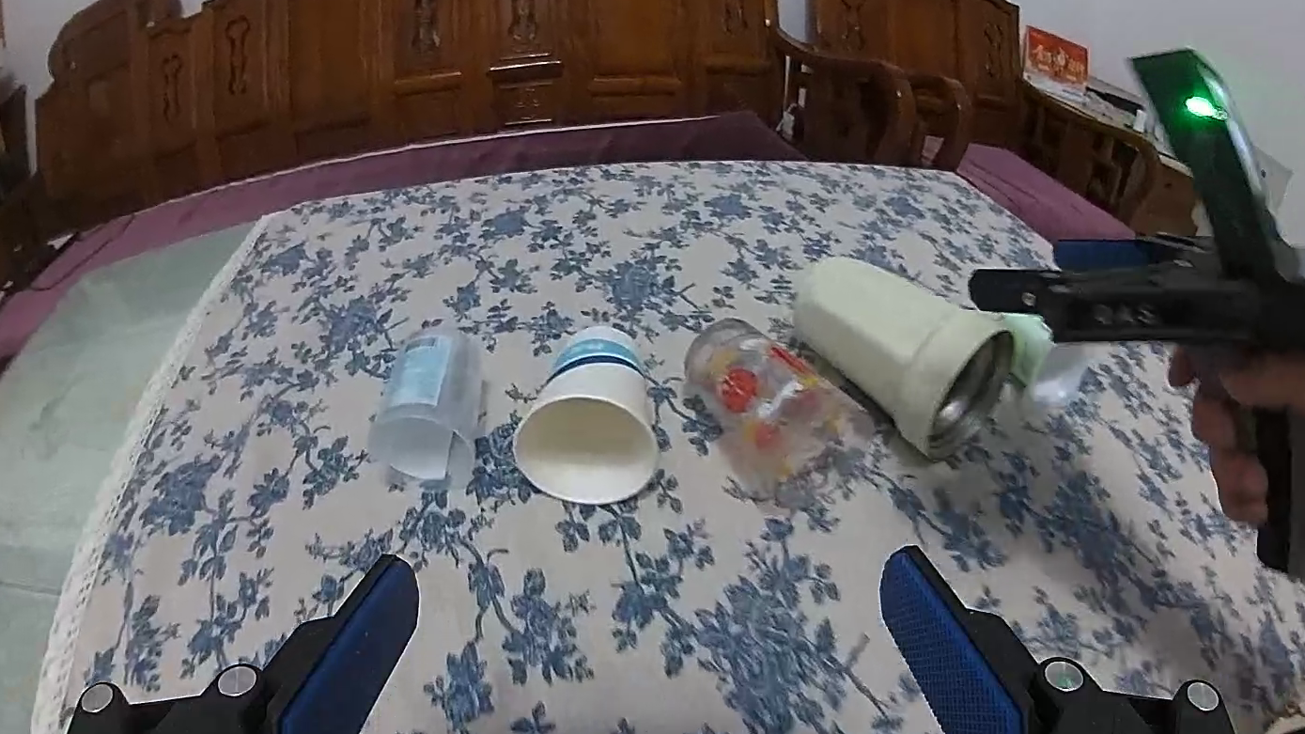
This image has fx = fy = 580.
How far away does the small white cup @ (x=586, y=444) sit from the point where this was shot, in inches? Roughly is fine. ~11 inches.
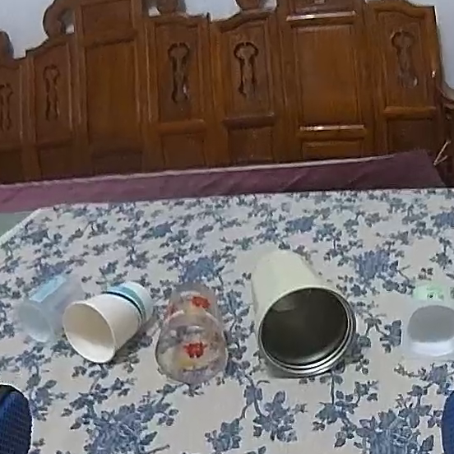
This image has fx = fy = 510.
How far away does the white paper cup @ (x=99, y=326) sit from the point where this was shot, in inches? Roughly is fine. ~20 inches.
